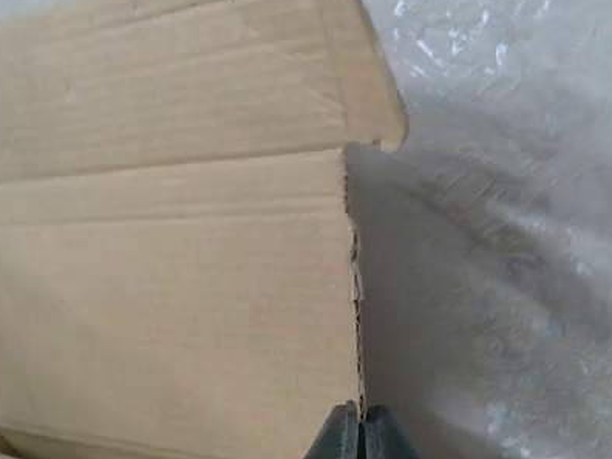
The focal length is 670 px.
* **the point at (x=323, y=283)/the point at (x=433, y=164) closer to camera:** the point at (x=323, y=283)
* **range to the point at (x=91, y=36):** 0.19 metres
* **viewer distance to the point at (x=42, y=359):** 0.23 metres
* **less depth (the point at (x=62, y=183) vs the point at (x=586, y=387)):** the point at (x=586, y=387)
